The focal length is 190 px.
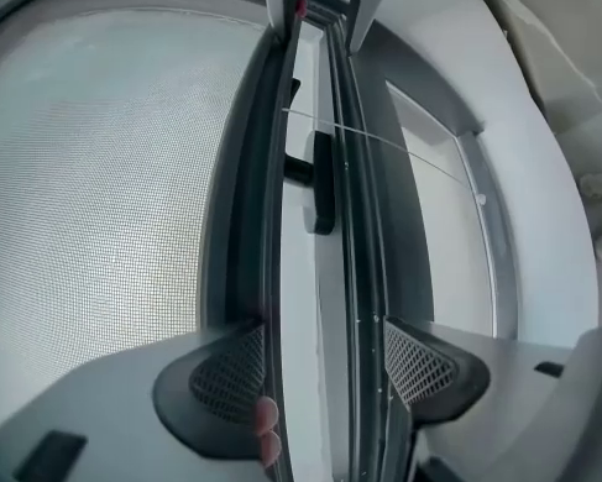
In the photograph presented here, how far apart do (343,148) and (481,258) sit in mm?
654

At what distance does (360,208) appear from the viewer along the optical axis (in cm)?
15.4

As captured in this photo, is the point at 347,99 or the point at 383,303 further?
the point at 347,99

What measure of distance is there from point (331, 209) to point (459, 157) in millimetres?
782

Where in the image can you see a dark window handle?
(320,186)

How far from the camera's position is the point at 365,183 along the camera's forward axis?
0.16 m

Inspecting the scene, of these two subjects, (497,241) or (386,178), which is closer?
(386,178)

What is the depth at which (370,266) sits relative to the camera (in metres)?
0.14

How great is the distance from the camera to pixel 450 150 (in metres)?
0.54

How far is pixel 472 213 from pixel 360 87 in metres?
0.65

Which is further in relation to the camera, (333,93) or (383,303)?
(333,93)

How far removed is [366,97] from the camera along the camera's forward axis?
0.584 ft

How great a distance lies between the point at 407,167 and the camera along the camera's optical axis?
7.42 inches

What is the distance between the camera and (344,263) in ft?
0.51

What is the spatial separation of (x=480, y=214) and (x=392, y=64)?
1.912ft

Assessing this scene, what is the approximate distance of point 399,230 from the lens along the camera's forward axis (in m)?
0.16

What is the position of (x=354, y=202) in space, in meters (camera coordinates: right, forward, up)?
(0.046, 0.157, 0.034)

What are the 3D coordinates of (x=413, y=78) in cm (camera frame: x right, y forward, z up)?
(31.2, 37.2, 47.7)
